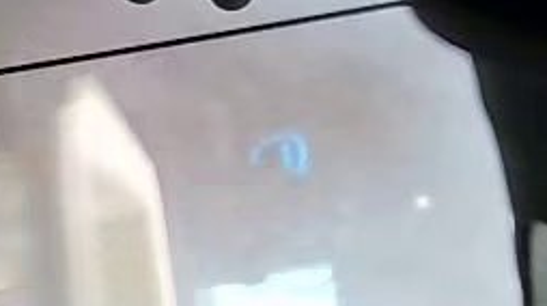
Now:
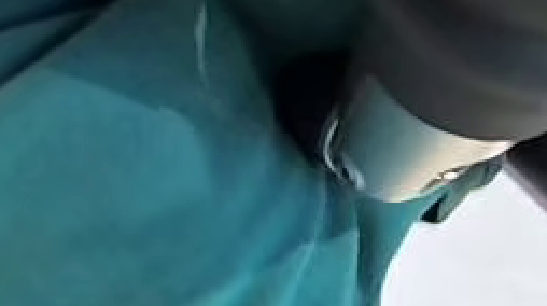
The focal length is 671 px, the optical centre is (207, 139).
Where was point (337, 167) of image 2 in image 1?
on the gripper
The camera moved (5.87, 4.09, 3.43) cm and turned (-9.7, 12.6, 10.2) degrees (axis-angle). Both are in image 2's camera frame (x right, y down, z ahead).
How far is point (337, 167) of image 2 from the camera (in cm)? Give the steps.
Match in image 1: it moves with the camera, so can't triangulate
Depth ≈ 9.7 cm
